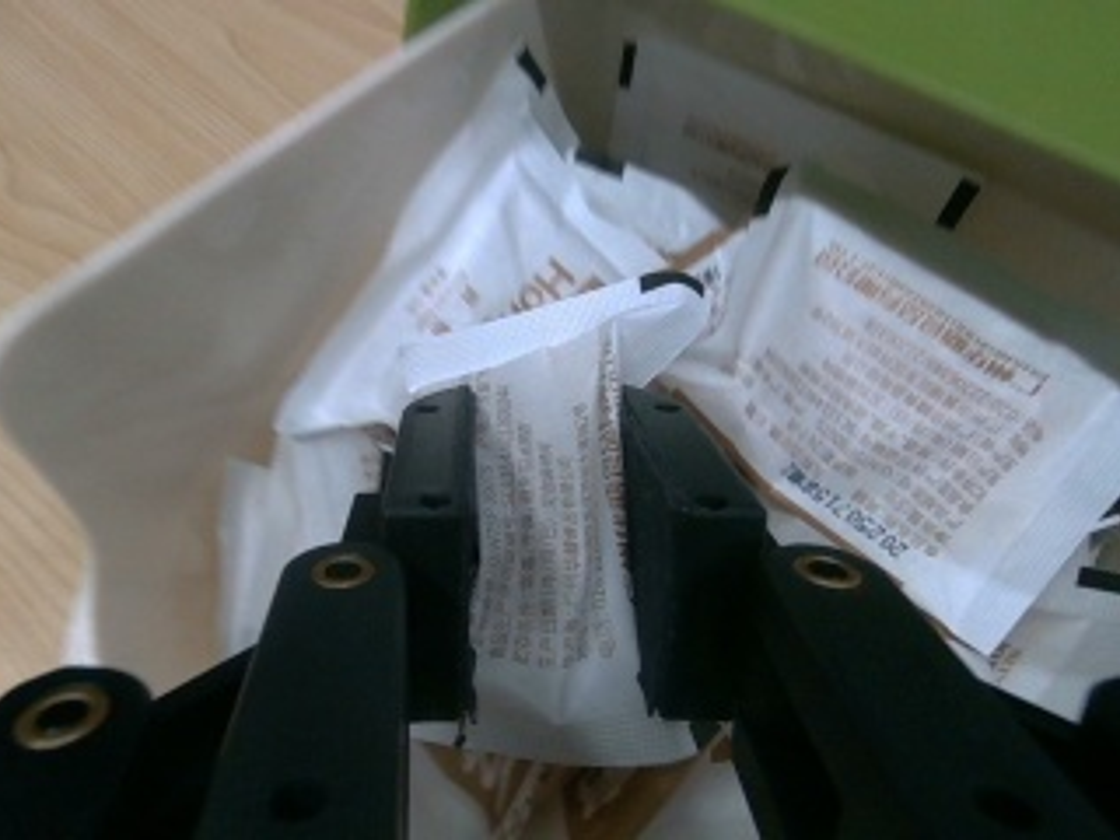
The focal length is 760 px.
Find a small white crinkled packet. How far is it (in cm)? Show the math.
Position in the image: (936, 411)
Edge pixels: (813, 520), (1004, 274)
Span in pixels = sqrt((1004 - 813)**2 + (520 - 274)**2) = 311 px
Physical span ~ 4.7 cm
Distance = focal length * physical span / span in pixels = 760 * 4.7 / 311 = 11.5 cm
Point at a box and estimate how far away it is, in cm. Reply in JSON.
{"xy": [141, 362], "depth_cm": 10.3}
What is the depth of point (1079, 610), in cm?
10.5
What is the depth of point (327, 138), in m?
0.107
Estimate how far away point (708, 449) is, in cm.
8.4
